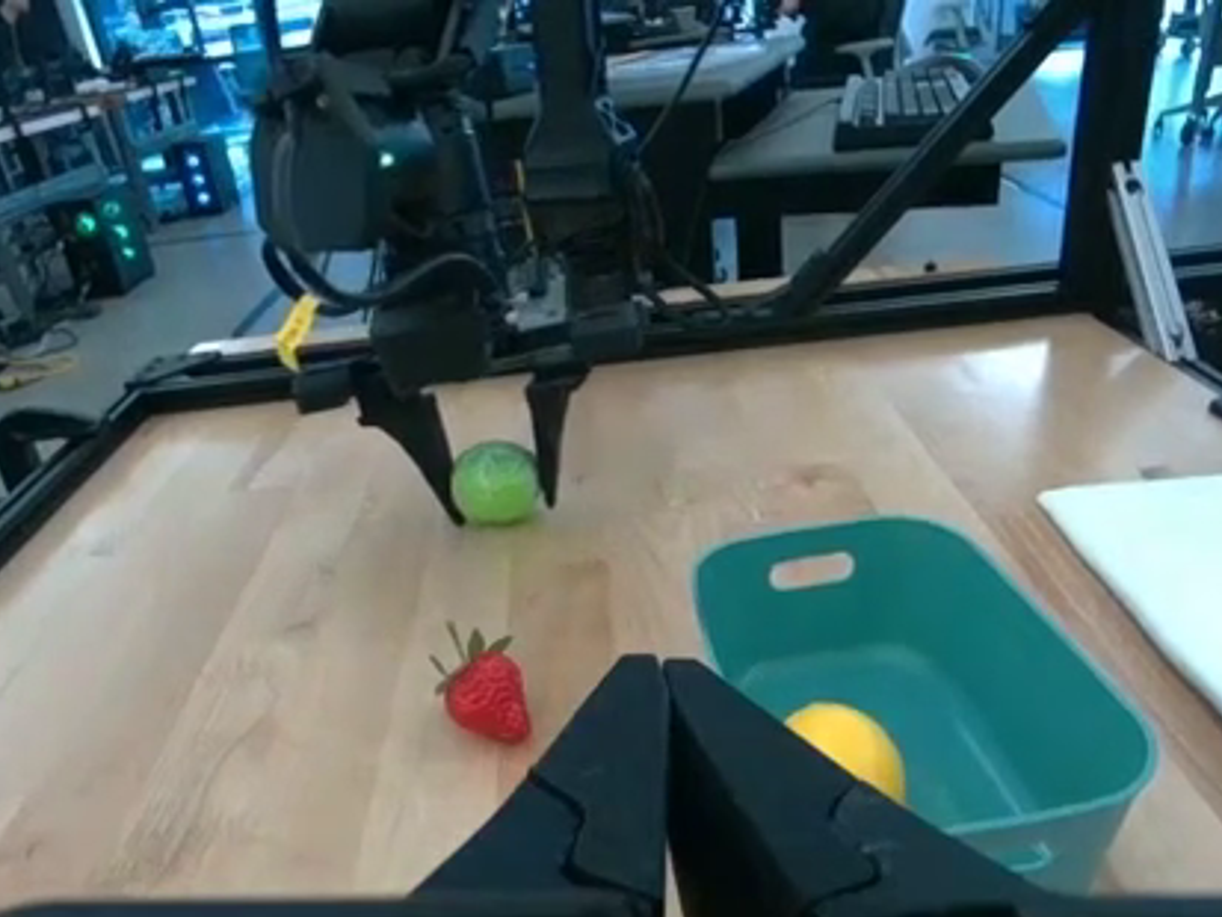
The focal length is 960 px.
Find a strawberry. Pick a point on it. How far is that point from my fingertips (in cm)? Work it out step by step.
Where the fingertips would meet: pixel (670, 709), depth ≈ 11.0 cm
Strawberry: pixel (486, 690), depth ≈ 36.7 cm
Forward = object depth - fingertip depth = 36.7 - 11.0 = 25.7 cm
Right of the fingertips ≈ -4.6 cm
Down from the fingertips ≈ 3.8 cm
Straight-line distance = √(forward² + right² + down²) = √(25.7² + (-4.6)² + 3.8²) = 26.4 cm
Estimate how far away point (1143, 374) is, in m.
0.61
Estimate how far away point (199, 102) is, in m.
4.88
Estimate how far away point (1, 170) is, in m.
4.20
